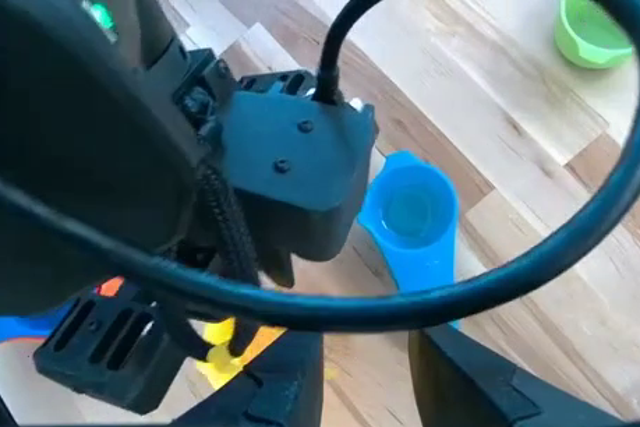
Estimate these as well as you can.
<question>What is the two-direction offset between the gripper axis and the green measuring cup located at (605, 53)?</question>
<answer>right by 166mm / up by 74mm</answer>
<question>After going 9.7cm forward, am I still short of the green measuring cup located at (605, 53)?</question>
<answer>yes</answer>
